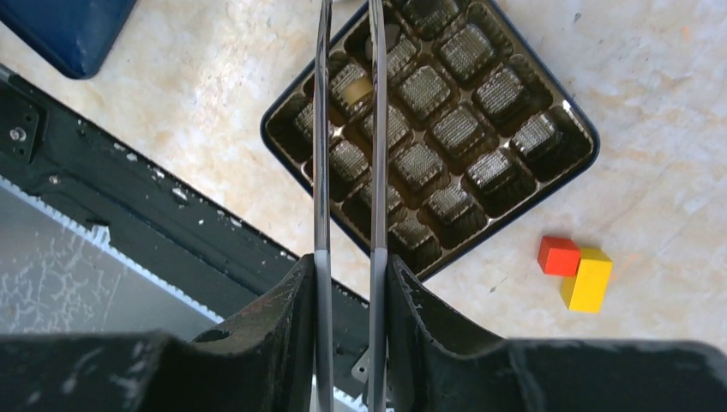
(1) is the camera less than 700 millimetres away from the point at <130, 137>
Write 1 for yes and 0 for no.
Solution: 1
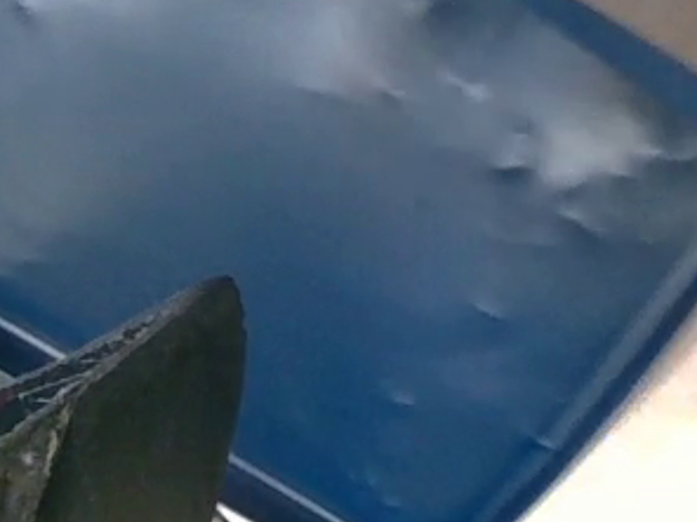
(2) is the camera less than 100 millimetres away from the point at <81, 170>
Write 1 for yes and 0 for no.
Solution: 0
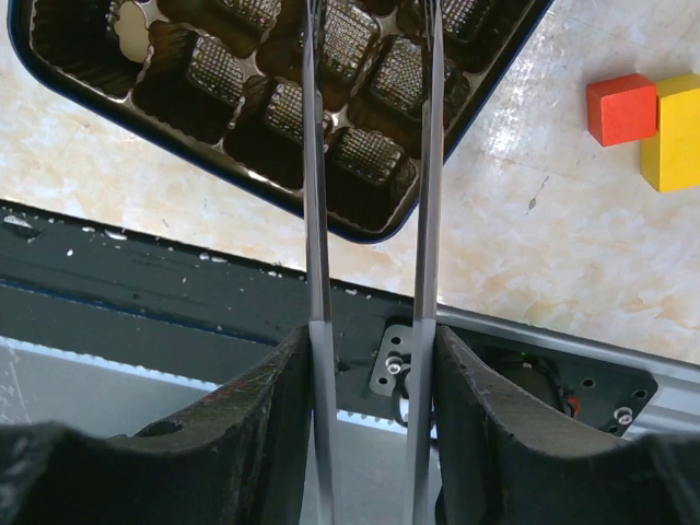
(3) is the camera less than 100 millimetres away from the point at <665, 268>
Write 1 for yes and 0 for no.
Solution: 0
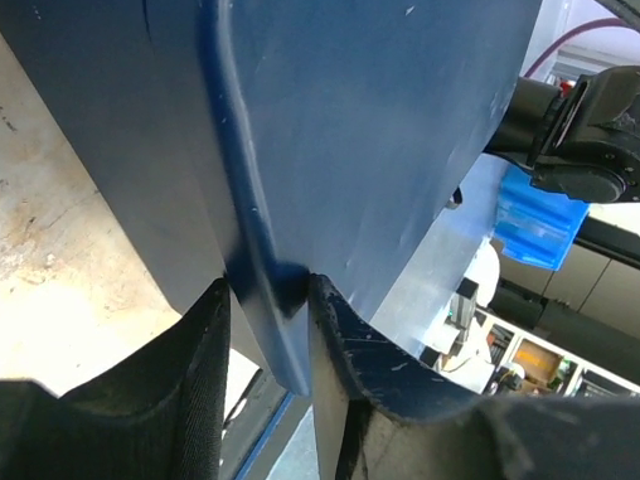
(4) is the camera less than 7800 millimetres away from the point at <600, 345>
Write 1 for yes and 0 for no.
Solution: 1
